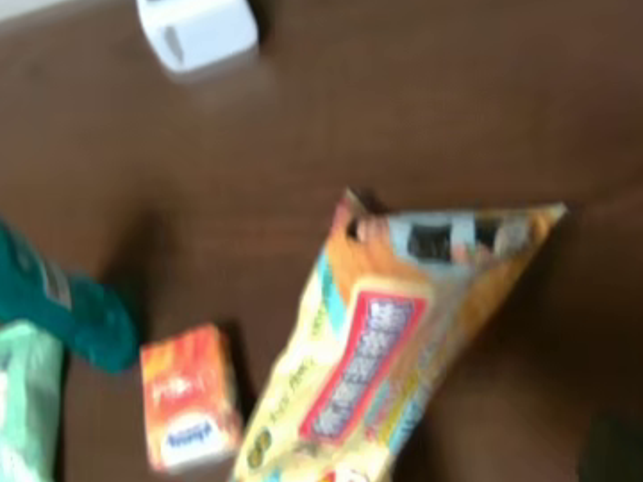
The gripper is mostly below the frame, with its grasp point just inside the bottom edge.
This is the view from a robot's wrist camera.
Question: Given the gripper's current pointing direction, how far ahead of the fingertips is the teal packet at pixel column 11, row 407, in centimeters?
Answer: 22.3 centimeters

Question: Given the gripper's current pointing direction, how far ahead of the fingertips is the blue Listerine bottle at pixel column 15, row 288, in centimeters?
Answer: 19.0 centimeters

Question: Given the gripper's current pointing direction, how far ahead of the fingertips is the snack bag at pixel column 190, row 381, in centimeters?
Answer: 20.0 centimeters

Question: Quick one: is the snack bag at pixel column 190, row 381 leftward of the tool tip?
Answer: yes

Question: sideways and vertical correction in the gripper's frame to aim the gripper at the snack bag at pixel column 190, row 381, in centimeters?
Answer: left by 4.7 centimeters, down by 12.9 centimeters

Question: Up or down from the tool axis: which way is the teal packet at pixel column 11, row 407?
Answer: down

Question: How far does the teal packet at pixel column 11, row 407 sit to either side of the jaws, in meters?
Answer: left by 0.166 meters

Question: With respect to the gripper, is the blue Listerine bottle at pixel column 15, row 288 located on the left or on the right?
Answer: left

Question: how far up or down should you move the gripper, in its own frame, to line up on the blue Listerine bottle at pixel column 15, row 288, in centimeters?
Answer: down by 6.5 centimeters

